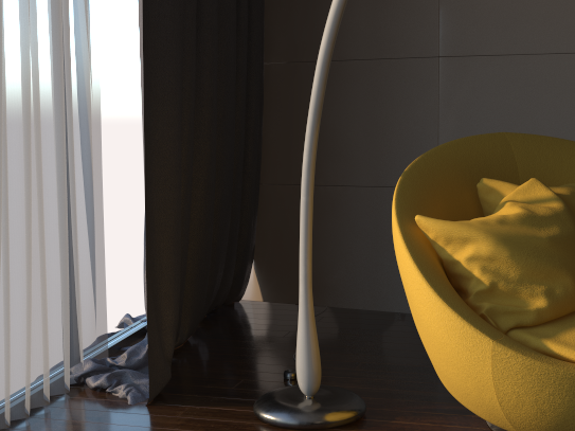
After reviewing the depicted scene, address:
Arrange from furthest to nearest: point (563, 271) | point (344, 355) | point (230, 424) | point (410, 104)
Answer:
1. point (410, 104)
2. point (344, 355)
3. point (230, 424)
4. point (563, 271)

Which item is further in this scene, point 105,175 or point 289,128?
point 289,128

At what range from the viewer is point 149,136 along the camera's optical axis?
360cm

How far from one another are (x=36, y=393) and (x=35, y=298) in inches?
13.8

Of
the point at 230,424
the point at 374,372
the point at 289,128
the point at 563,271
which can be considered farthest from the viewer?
the point at 289,128

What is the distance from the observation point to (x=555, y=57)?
474 centimetres

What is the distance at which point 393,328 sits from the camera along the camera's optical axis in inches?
187

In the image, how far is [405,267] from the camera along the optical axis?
2.89 m

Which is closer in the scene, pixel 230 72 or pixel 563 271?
pixel 563 271

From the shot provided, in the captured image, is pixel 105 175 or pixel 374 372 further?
pixel 105 175

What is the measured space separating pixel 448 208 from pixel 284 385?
3.35ft

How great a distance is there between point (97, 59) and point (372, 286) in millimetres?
2069

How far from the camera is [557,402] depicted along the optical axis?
258 centimetres

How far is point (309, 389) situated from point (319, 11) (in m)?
2.57

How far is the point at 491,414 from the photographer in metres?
2.75

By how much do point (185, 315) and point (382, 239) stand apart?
1.32 meters

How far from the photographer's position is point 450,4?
4869mm

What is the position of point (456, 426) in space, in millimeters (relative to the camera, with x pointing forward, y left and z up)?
(3188, -584, -727)

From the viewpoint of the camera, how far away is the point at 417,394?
3575 millimetres

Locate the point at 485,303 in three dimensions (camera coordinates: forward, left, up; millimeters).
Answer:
(2845, -610, -271)

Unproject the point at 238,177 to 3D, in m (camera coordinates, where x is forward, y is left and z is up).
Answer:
(4.93, 0.25, 0.20)

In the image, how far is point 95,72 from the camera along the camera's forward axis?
394cm

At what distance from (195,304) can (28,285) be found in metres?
1.19
